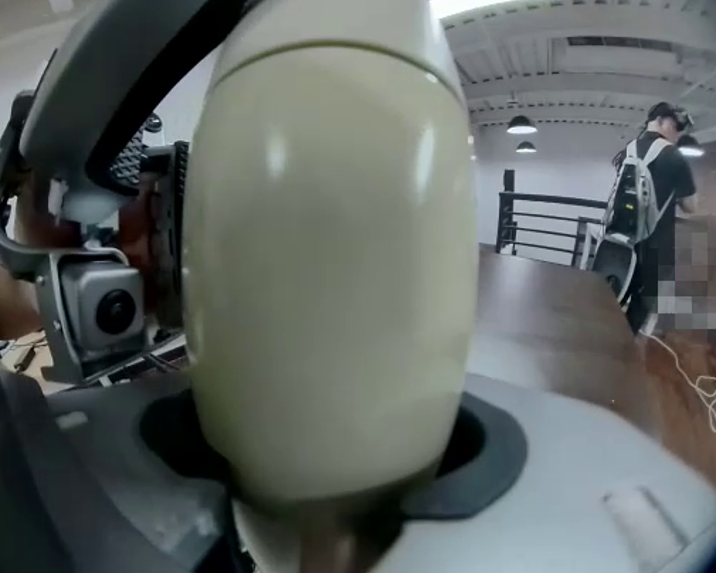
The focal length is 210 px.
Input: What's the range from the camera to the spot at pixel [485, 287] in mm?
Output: 675 millimetres
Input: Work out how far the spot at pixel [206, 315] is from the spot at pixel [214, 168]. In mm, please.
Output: 50 millimetres
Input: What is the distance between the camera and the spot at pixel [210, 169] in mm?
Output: 54 millimetres
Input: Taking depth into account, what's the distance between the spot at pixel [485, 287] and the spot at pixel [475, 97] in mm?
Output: 4248 millimetres
